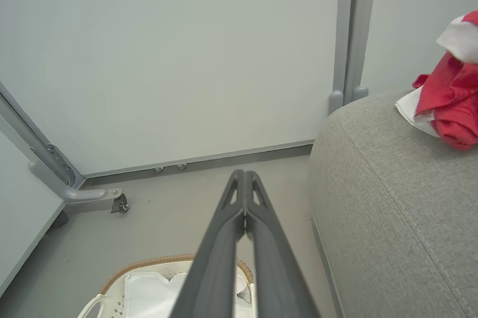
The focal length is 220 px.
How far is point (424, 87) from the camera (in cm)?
23.0
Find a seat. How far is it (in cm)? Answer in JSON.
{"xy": [418, 199], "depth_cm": 21.0}
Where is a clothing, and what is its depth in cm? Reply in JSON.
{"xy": [467, 106], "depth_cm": 19.4}
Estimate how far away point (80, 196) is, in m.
0.76
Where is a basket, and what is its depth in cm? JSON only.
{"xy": [153, 261], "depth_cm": 44.5}
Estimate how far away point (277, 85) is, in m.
0.62
